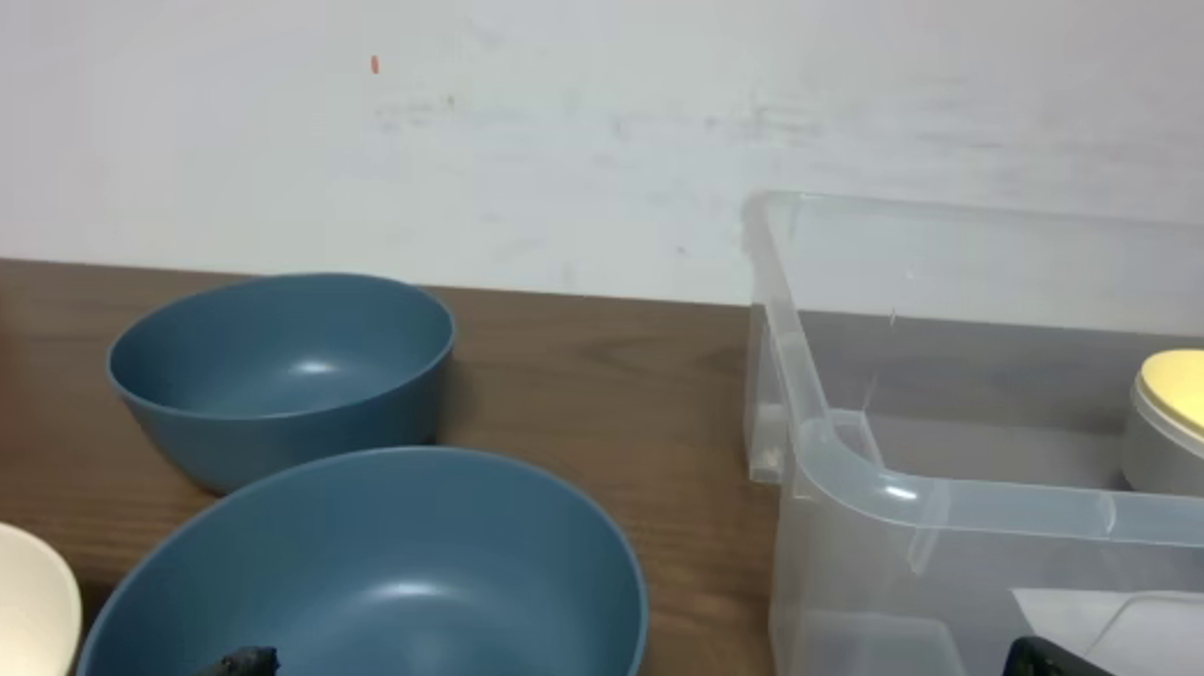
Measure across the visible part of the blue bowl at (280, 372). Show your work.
Real size ≈ 15.9 cm
Edges: (131, 414), (453, 330)
Size in the image = √((453 - 131)² + (414 - 330)²) = 333 px
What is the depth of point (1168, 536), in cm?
18.2
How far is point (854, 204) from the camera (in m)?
0.397
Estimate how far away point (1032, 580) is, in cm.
20.1
